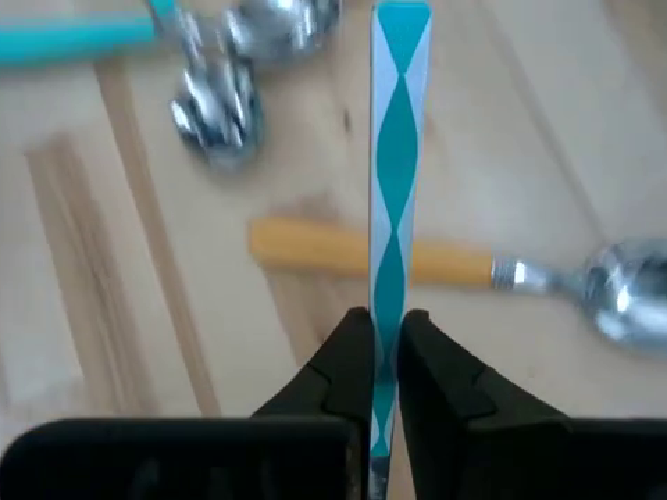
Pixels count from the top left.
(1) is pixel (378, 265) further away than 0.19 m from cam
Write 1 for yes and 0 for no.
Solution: 0
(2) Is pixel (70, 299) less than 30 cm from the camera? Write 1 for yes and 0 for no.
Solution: 1
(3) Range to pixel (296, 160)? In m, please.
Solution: 0.196 m.
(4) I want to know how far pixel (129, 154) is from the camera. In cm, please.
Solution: 20.5 cm.
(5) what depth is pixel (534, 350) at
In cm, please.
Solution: 17.3 cm.
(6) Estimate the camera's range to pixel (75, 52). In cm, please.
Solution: 21.2 cm.
